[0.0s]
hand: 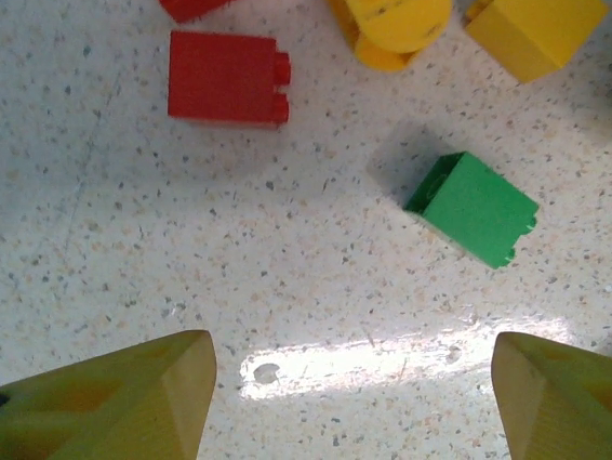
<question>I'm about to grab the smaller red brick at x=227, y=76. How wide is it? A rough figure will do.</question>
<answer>My estimate is 3 centimetres.</answer>
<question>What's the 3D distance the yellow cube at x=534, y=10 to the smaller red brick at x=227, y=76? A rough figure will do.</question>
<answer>Around 12 centimetres, point to point.</answer>
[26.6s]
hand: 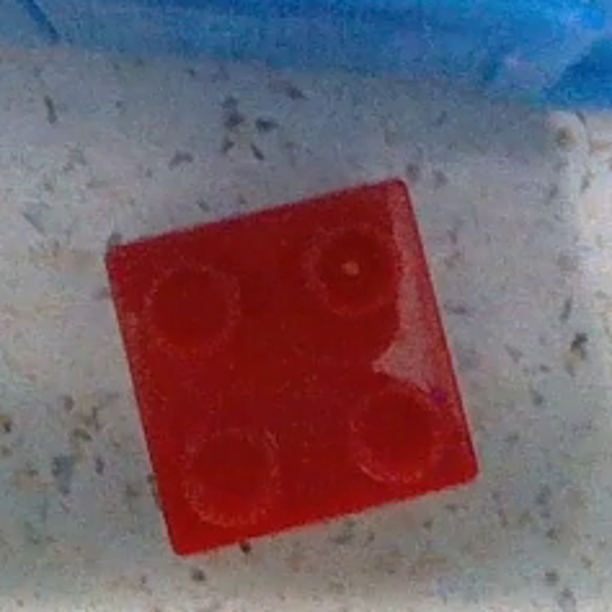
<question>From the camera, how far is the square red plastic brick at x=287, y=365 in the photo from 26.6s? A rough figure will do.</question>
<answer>It's 10 centimetres away.</answer>
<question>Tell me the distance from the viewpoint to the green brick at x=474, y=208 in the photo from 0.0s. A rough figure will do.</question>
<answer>16 centimetres.</answer>
